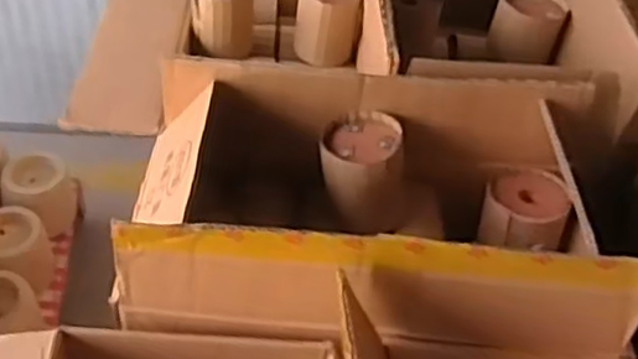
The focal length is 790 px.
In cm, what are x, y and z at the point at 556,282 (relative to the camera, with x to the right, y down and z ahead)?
(18.9, 8.2, 69.3)

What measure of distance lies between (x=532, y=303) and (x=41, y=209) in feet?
3.372

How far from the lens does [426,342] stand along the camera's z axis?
0.752m

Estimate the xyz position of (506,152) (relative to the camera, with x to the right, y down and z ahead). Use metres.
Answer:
(0.194, -0.030, 0.889)

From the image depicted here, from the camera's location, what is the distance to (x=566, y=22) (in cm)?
106.6

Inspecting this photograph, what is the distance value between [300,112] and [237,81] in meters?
0.076

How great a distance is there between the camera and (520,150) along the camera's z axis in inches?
35.08

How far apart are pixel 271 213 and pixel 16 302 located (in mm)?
541

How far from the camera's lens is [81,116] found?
0.957 metres

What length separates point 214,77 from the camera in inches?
33.18

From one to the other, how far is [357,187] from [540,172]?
219 millimetres

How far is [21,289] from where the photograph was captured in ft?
4.125

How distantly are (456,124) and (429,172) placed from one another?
0.059m

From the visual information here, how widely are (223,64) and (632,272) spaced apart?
42.8 centimetres

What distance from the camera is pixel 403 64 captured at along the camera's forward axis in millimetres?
859

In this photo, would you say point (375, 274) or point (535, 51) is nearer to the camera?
point (375, 274)

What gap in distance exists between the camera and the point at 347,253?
0.683 m

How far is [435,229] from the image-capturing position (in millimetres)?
917

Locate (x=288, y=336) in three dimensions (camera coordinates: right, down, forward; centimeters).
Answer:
(-3.2, 14.7, 76.9)
